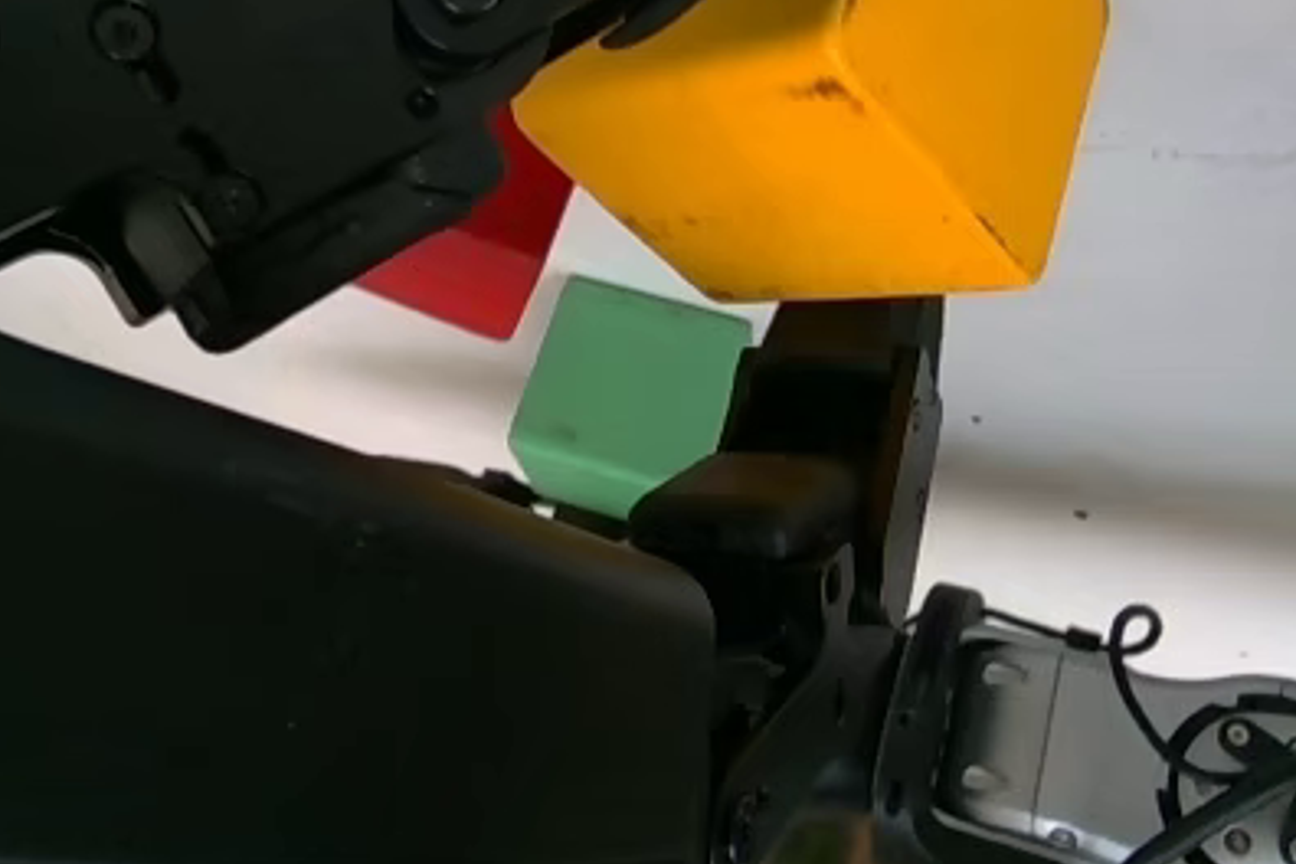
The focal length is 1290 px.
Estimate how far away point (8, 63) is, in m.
0.075
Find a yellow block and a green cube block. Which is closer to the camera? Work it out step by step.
Yellow block: at (849, 126), depth ≈ 12.1 cm
Green cube block: at (630, 381), depth ≈ 31.4 cm
Depths: 12.1 < 31.4
Answer: yellow block
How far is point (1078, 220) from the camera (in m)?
0.225
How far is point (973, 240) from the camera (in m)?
0.136
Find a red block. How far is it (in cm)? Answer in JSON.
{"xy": [469, 276], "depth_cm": 19.3}
